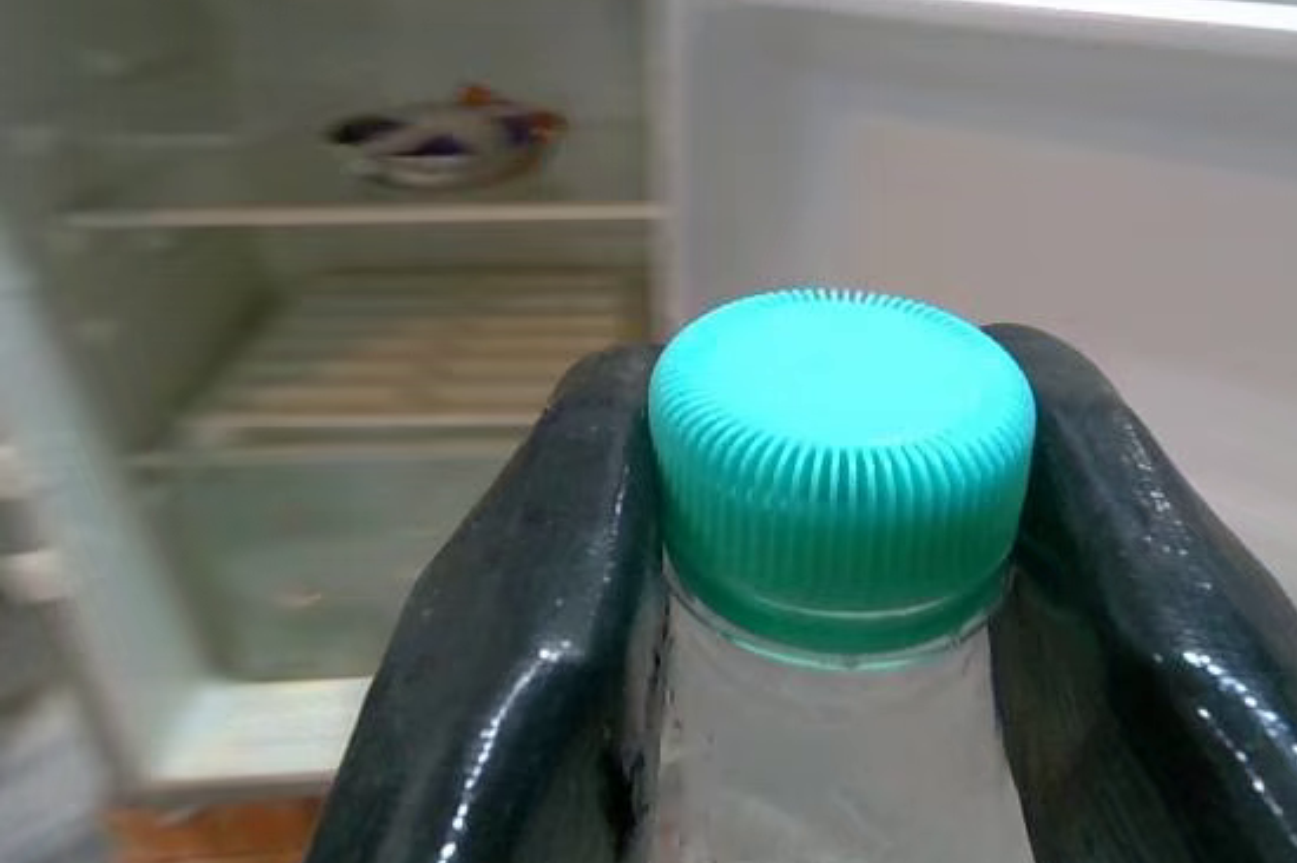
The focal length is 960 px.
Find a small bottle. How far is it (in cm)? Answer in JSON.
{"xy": [840, 432], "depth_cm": 6.8}
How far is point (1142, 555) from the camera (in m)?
0.062
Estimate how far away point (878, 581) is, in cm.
6.6
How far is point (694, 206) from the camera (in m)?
0.380
